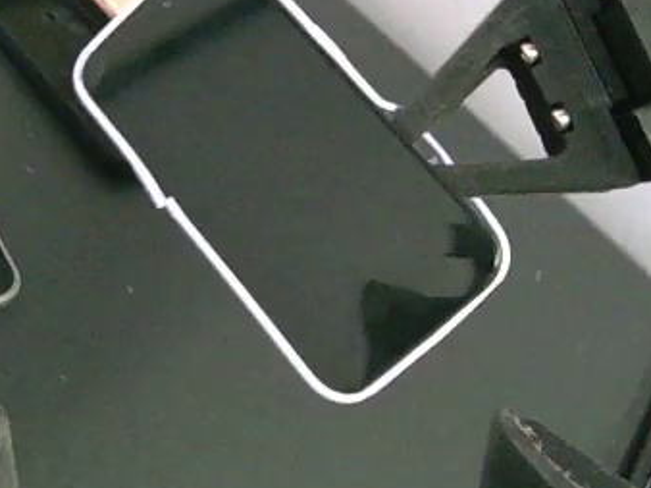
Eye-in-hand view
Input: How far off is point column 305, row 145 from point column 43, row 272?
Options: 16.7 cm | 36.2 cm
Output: 16.7 cm
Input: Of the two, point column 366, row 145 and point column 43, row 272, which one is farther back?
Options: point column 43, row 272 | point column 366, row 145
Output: point column 43, row 272
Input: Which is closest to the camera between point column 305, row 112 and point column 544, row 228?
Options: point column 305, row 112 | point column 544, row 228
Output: point column 305, row 112
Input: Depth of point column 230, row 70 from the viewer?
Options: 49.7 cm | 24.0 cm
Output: 24.0 cm
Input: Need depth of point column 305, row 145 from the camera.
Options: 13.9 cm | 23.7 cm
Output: 23.7 cm
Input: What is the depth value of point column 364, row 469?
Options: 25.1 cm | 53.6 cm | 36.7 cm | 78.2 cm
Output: 36.7 cm
